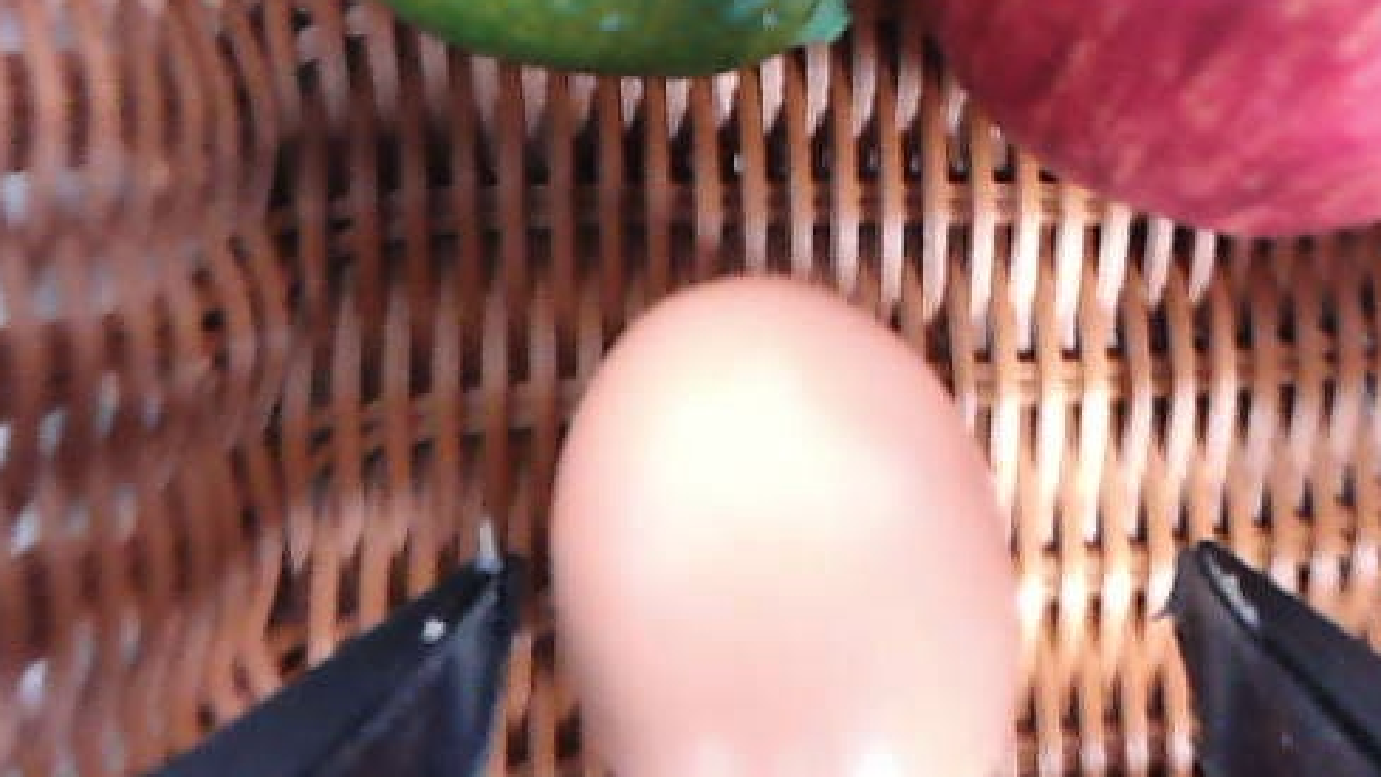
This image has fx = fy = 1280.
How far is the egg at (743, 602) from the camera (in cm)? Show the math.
Actual size ≈ 4.2 cm
Endpoints: (556, 623), (1011, 573)
Apparent size = √((1011 - 556)² + (623 - 573)²) = 458 px
Distance from the camera = focal length · actual size / apparent size = 1280 · 4.2 / 458 = 11.7 cm
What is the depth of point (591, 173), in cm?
14.6
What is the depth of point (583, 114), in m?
0.144
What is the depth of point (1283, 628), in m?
0.106
